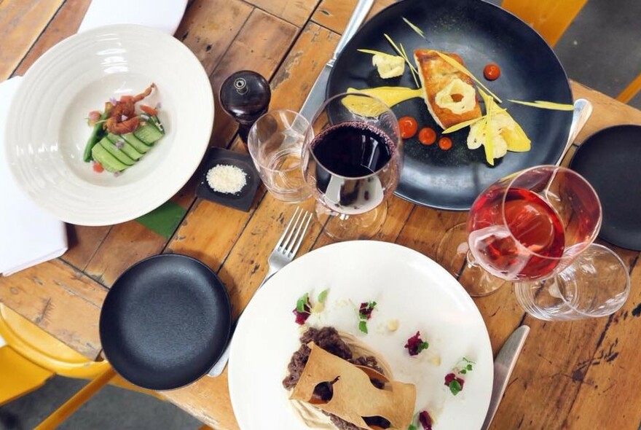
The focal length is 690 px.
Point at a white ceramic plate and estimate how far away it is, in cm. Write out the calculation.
Location: (87, 91)
Opposite edges: (21, 187), (194, 56)
Span in pixels = √((194 - 21)² + (187 - 56)²) = 217 px
Physical span ≈ 24.0 cm
Distance = focal length × physical span / span in pixels = 690 × 24.0 / 217 = 76.3 cm
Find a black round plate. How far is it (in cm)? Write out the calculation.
Location: (165, 321)
Opposite edges: (127, 380), (202, 263)
Span in pixels = √((202 - 127)² + (380 - 263)²) = 139 px
Physical span ≈ 14.8 cm
Distance = focal length × physical span / span in pixels = 690 × 14.8 / 139 = 73.5 cm
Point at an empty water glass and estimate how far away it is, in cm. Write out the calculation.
Location: (578, 288)
Opposite edges: (521, 306), (626, 272)
Span in pixels = √((626 - 521)² + (306 - 272)²) = 110 px
Physical span ≈ 11.7 cm
Distance = focal length × physical span / span in pixels = 690 × 11.7 / 110 = 73.4 cm
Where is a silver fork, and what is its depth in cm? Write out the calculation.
Location: (274, 264)
Opposite edges: (211, 375), (306, 210)
Span in pixels = √((306 - 211)² + (375 - 210)²) = 190 px
Physical span ≈ 20.7 cm
Distance = focal length × physical span / span in pixels = 690 × 20.7 / 190 = 75.2 cm
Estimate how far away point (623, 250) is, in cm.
73.8
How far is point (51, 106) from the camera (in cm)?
77.1
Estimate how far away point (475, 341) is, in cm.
69.8
